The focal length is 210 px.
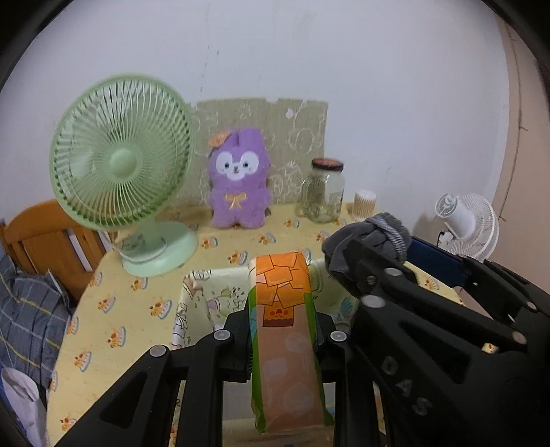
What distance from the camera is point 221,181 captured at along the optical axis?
417 millimetres

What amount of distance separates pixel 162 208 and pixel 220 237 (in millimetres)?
158

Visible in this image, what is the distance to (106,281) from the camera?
30.1 centimetres

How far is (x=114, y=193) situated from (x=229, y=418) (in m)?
0.29

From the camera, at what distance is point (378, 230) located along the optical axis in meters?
0.12

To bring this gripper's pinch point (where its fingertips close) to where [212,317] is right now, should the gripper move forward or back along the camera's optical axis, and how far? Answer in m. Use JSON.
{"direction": "forward", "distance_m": 0.102}

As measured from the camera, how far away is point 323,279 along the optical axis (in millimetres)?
231

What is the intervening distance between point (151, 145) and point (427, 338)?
0.30 m

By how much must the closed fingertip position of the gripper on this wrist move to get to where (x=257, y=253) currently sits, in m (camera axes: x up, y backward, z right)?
(0.010, -0.257, -0.036)

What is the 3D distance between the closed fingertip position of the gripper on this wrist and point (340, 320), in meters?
0.17

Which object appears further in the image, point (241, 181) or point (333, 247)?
point (241, 181)

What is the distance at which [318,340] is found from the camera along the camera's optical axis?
75mm

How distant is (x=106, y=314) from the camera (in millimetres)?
243

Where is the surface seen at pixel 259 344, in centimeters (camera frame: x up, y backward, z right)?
(-3.8, -7.0, -0.6)

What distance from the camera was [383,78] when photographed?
398 millimetres

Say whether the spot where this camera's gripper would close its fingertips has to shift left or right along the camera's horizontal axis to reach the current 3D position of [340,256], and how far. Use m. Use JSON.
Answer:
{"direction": "right", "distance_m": 0.040}

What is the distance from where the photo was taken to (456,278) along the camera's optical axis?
0.09m

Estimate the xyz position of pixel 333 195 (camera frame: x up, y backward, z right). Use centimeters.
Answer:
(9.9, -45.0, 12.4)

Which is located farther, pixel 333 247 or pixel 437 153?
pixel 437 153

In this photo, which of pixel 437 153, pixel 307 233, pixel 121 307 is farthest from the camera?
pixel 437 153

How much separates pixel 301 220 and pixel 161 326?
37.2 centimetres

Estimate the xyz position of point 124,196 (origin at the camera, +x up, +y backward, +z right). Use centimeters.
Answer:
(5.5, -21.3, -19.3)

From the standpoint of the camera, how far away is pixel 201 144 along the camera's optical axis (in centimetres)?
44.3

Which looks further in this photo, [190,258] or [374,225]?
[190,258]

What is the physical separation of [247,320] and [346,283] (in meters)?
0.07

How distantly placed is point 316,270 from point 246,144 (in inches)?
12.84

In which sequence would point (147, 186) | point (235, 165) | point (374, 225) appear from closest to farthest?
1. point (374, 225)
2. point (147, 186)
3. point (235, 165)
